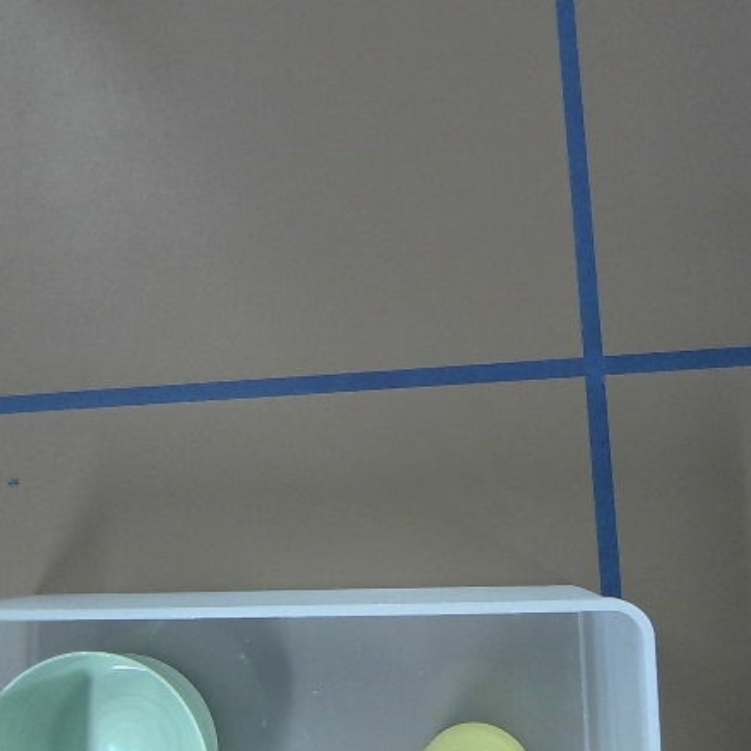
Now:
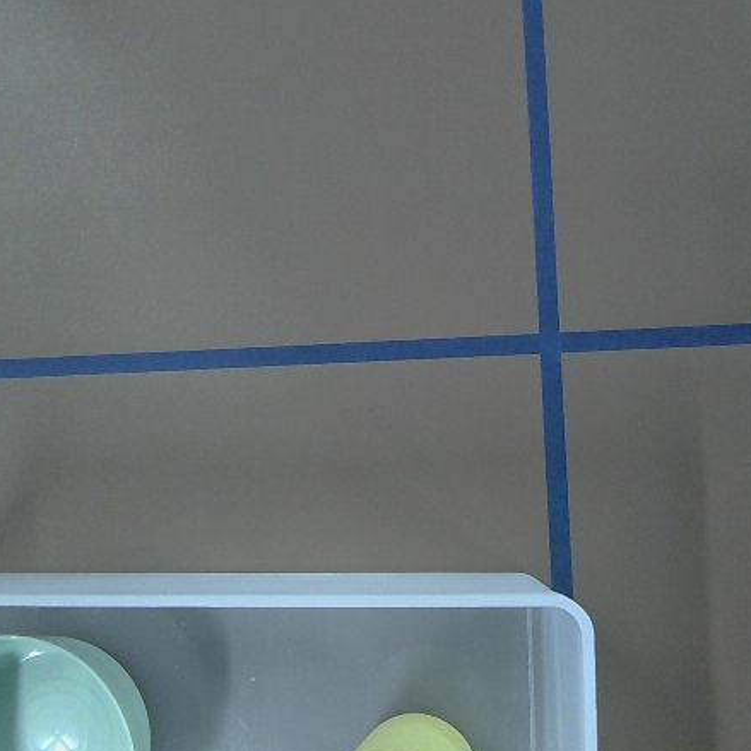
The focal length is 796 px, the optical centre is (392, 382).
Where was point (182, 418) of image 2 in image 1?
[243, 443]
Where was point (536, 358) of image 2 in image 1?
[581, 381]
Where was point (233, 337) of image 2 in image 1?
[291, 366]
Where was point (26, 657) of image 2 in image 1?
[99, 673]
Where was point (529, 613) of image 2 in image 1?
[581, 618]
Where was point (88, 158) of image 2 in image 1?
[151, 199]
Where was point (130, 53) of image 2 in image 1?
[190, 101]
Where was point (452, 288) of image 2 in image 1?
[499, 315]
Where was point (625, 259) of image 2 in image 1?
[662, 285]
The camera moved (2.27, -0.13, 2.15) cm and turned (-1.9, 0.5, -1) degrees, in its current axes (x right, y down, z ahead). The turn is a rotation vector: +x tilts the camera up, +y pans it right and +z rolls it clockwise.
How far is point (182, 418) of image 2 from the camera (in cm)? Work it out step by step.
Match in image 1: (243, 443)
Lens distortion: small
With the camera's turn undone = (243, 443) rotated by (1.9, -0.5, 1) degrees = (235, 414)
Disparity in x = 235 − 182 = 53 px
Pixels from centre = 235 − 392 = -157 px
Depth = (focal length × move right − pixels from centre × move ahead) / disparity = (796 × 2.27 − (-157) × 2.15) / 53 = (1806.92 − (-337.55)) / 53 = 2144.47 / 53 = 40.5 cm
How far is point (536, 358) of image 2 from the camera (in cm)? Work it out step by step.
Match in image 1: (581, 381)
Lens distortion: small
With the camera's turn undone = (581, 381) rotated by (1.9, -0.5, 1) degrees = (574, 358)
Disparity in x = 574 − 536 = 38 px
Pixels from centre = 574 − 392 = 182 px
Depth = (focal length × move right − pixels from centre × move ahead) / disparity = (796 × 2.27 − 182 × 2.15) / 38 = (1806.92 − 391.3) / 38 = 1415.62 / 38 = 37.3 cm
